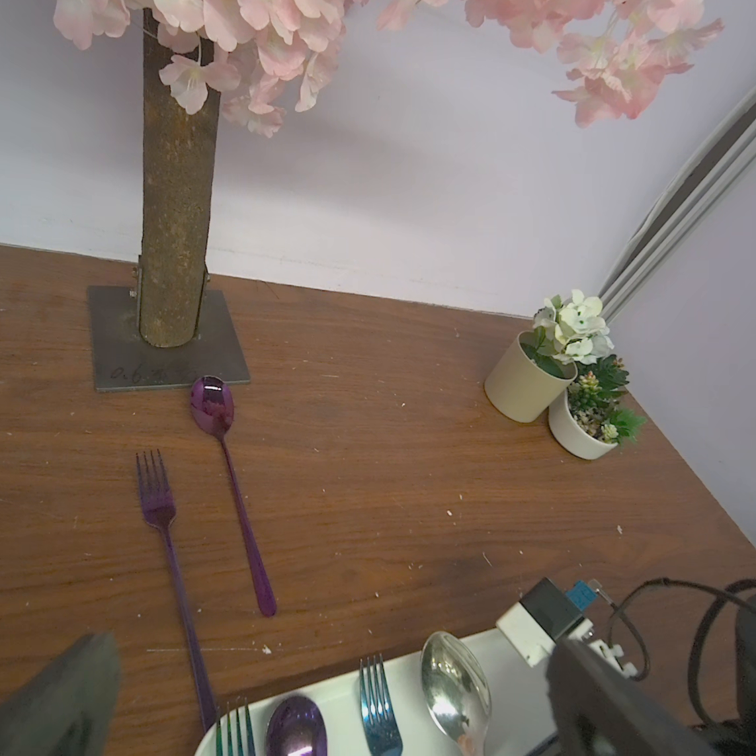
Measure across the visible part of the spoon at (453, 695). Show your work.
Real span ≈ 4.5 cm
Endpoints: (427, 704), (487, 685)
Span in pixels = sqrt((487 - 427)^2 + (704 - 685)^2) = 63 px
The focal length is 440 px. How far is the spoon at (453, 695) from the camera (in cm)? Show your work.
Depth = focal length * real span / span in pixels = 440 * 4.5 / 63 = 31.4 cm
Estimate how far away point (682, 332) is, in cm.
75.6
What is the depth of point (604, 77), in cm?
25.9
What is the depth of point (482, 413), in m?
0.609
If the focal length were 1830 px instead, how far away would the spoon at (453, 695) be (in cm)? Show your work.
Depth = focal length * real span / span in pixels = 1830 * 4.5 / 63 = 130.7 cm
